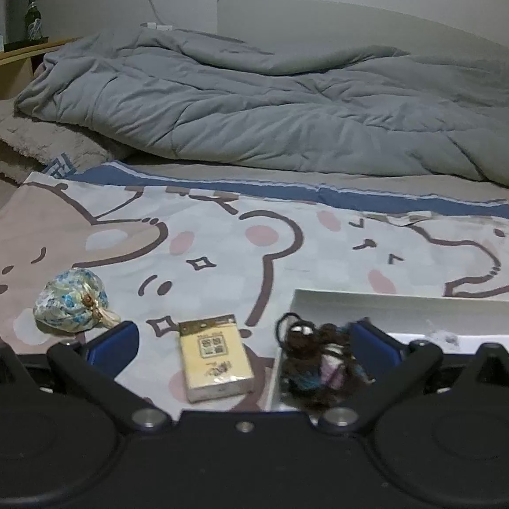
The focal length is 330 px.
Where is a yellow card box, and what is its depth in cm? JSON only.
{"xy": [214, 357], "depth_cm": 25.8}
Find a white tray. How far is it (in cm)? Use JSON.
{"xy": [461, 311], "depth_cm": 27.5}
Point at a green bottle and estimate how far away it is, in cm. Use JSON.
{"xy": [32, 19], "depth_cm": 86.6}
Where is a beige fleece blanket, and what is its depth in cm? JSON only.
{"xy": [21, 144], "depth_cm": 57.8}
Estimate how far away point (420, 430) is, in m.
0.047
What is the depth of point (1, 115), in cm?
57.6
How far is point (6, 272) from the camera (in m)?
0.373
